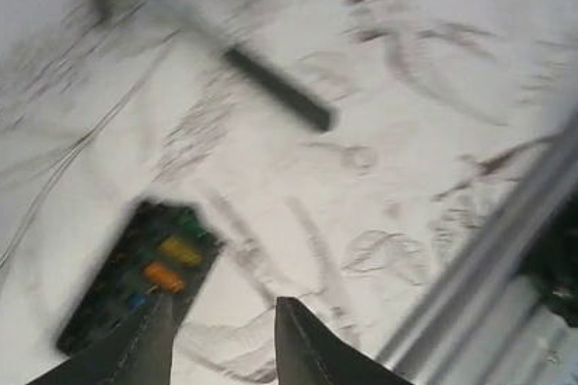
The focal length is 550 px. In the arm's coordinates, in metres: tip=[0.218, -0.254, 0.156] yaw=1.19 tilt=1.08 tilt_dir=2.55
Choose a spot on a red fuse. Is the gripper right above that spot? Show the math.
Red fuse: at (158, 273)
Going straight down, the gripper lands at: (109, 317)
Offset right in the image: about 0.017 m
Offset up in the image: about 0.021 m
Image right, in the arm's axes = (cos(yaw), sin(yaw)) = (cos(1.19), sin(1.19)) = (0.372, 0.928)
Image up, in the arm's axes = (-sin(yaw), cos(yaw)) = (-0.928, 0.372)
Move = offset right * image right + offset up * image up = 0.017 * (0.372, 0.928) + 0.021 * (-0.928, 0.372) = (-0.013, 0.024) m
New position = tip + move = (0.218, -0.254) + (-0.013, 0.024) = (0.205, -0.230) m
Length of the move = sqrt((-0.013)^2 + 0.024^2) = 0.027 m
Lined up (within 0.02 m)? 0.027 >= 0.02, so no
